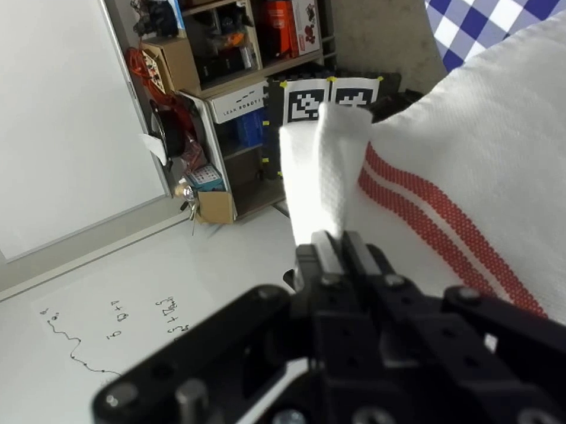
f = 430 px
From where this photo was taken, how far away is point (204, 211)? (Unit: cm) Digits only. -> 229
what is distance of point (177, 31) to the camera
(Unit: cm) Digits only. -> 201
how far away is point (34, 386) from the camera in this shot
(Unit: cm) Digits only. -> 173
how far away is point (145, 76) from the camera in this shot
(Unit: cm) Digits only. -> 224
